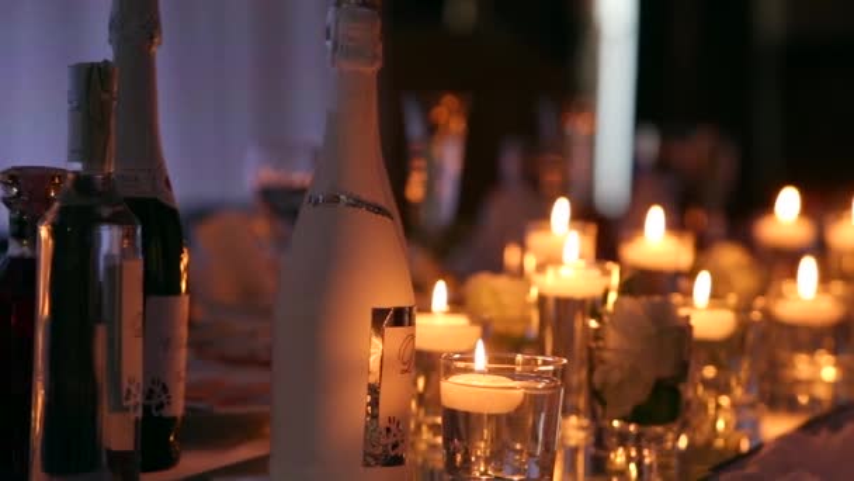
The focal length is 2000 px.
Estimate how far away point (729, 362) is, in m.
1.713
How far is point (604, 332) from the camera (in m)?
1.510
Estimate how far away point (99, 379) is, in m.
1.253
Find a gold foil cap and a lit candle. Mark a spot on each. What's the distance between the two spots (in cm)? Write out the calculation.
Gold foil cap: pixel (92, 114), depth ≈ 126.6 cm
Lit candle: pixel (481, 390), depth ≈ 136.5 cm
Gap across the image ≈ 30.8 cm
Depth gap = 136.5 - 126.6 = 9.9 cm
Straight-line distance = √(gap across the image² + depth gap²) = √(30.8² + 9.9²) = 32.4 cm
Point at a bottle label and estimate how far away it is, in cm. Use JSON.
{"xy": [122, 353], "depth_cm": 126.6}
